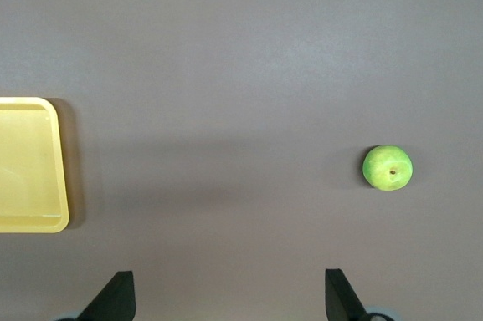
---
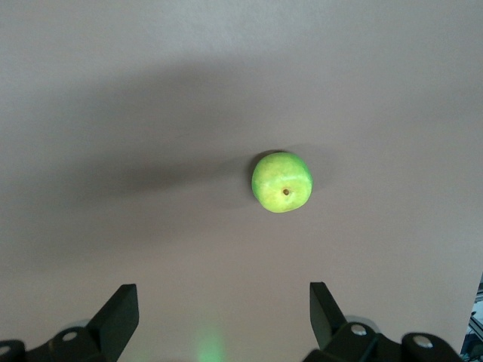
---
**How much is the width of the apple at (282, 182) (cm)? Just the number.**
7.9

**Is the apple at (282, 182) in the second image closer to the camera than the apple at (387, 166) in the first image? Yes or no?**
yes

